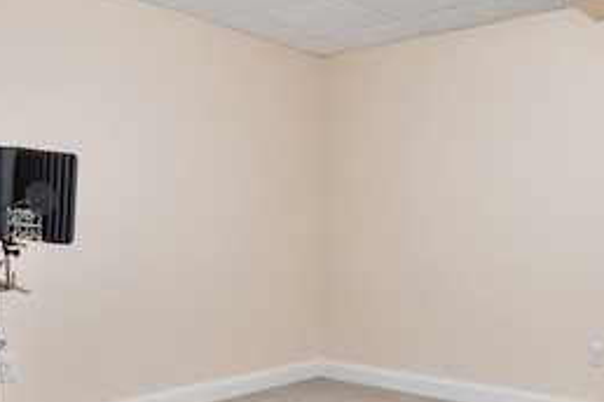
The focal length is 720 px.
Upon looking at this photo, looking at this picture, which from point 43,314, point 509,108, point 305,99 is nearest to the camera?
point 43,314

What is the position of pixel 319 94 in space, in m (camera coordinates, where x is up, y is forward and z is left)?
(0.81, 5.56, -0.14)

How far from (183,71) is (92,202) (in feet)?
3.42

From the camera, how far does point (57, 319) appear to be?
12.5 feet

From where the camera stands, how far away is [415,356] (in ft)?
16.2

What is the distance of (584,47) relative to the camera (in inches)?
166

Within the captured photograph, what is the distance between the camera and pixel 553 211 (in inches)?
170

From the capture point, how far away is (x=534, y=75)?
14.5ft

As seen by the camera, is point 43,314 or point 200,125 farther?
point 200,125

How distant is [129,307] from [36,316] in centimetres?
59

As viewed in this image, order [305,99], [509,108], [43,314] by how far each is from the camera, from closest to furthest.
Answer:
[43,314] < [509,108] < [305,99]

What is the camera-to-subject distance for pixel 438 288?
484cm

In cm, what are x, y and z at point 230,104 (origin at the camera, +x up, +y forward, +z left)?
(64, 482, 47)

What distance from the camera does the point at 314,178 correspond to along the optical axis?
5506mm

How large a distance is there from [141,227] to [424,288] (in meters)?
1.96

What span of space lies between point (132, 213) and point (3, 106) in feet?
3.06

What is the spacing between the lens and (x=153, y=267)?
432 cm

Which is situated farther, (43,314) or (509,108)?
(509,108)

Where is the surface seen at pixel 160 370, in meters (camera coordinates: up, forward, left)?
(-1.03, 4.33, 0.85)

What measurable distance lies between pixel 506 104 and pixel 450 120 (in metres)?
0.41

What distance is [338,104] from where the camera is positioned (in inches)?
216

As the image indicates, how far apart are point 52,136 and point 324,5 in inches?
67.7
